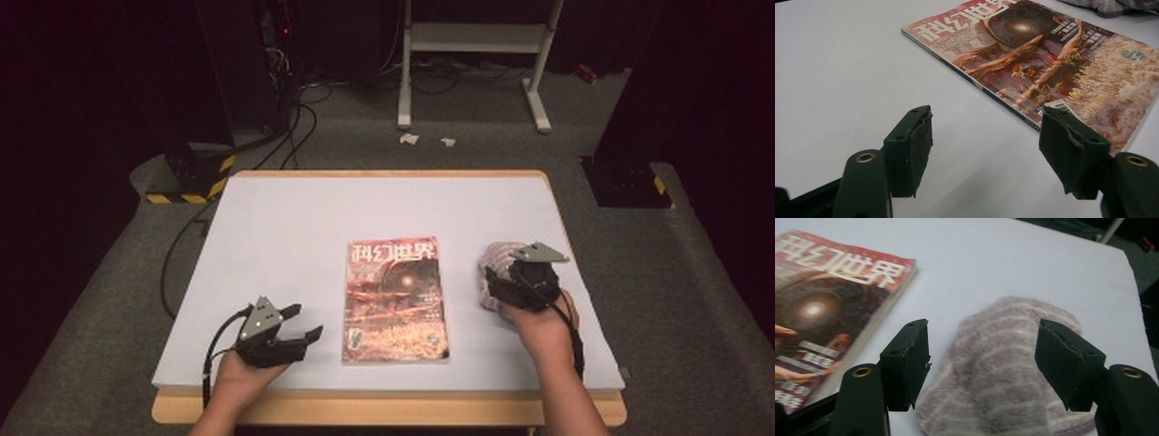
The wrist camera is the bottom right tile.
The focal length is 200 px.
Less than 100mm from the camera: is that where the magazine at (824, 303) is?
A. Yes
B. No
B
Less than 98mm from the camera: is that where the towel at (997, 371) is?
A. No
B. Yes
A
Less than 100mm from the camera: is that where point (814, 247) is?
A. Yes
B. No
B
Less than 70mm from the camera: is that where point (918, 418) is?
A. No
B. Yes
A
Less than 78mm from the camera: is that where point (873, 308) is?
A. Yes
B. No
B
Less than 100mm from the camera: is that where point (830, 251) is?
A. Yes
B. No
B
